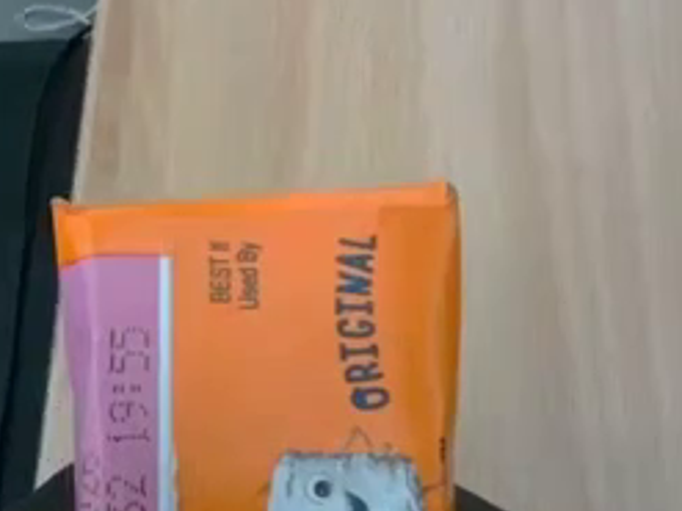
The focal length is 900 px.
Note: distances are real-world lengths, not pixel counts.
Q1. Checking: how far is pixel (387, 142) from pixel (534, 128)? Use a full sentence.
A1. In the real scene, pixel (387, 142) and pixel (534, 128) are separated by 36 mm, point to point.

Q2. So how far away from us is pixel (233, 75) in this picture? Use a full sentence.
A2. Looking through the camera, pixel (233, 75) is about 235 mm away.

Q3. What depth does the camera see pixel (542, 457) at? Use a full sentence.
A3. Looking through the camera, pixel (542, 457) is about 209 mm away.

